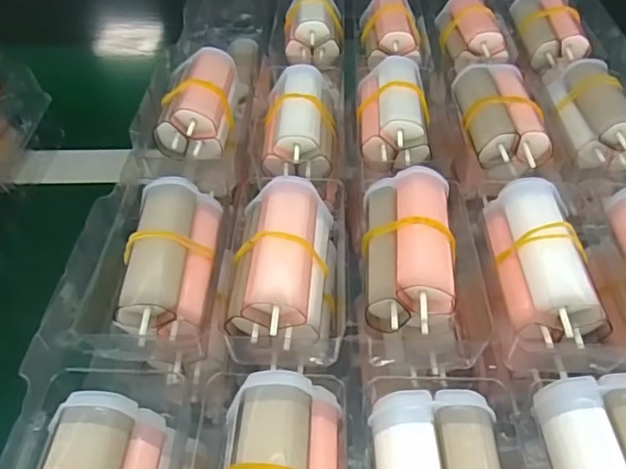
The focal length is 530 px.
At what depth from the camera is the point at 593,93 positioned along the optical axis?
28.1cm

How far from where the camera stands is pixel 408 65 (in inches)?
11.57

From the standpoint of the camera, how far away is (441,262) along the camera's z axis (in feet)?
0.654

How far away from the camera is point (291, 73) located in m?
0.294

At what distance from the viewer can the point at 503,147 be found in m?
0.258

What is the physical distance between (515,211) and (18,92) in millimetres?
355

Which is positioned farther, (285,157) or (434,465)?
(285,157)

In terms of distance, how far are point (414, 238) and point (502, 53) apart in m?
0.184

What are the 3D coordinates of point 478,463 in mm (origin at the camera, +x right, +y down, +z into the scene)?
(46, 64, 149)

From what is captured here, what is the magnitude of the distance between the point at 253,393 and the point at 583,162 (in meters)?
0.203

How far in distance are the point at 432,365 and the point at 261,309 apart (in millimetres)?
78

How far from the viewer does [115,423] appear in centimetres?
16.3

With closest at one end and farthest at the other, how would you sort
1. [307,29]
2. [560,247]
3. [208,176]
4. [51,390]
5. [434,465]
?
[434,465] < [51,390] < [560,247] < [208,176] < [307,29]

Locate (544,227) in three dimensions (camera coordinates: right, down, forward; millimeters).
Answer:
(91, -3, 210)

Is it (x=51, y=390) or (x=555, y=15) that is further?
(x=555, y=15)

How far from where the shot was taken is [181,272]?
0.209m

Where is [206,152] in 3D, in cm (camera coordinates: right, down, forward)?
(-5.5, -4.3, 27.7)

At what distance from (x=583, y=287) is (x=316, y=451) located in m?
0.113

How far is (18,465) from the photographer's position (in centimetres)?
16.2

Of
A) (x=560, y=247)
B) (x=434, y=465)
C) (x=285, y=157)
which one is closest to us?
(x=434, y=465)

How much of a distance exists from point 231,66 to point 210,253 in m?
0.132

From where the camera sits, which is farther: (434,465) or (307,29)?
(307,29)

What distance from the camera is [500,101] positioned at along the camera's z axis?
0.876 feet
